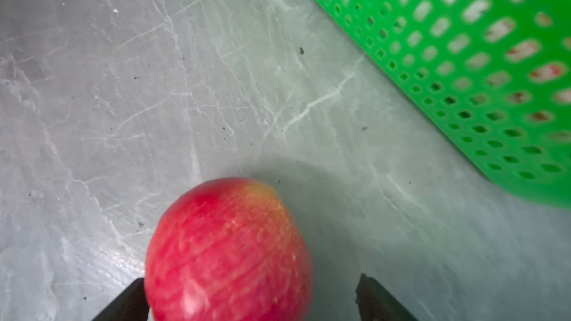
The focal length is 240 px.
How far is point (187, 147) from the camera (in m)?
0.14
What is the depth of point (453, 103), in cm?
9.8
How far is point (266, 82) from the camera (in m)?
0.14
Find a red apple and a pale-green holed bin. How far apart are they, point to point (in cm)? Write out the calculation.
Red apple: pixel (229, 264), depth ≈ 6.7 cm
Pale-green holed bin: pixel (481, 20), depth ≈ 6.6 cm
Gap across the image ≈ 9.2 cm
Depth gap = 6.7 - 6.6 = 0.1 cm
Total distance = √(gap across the image² + depth gap²) = √(9.2² + 0.1²) = 9.2 cm
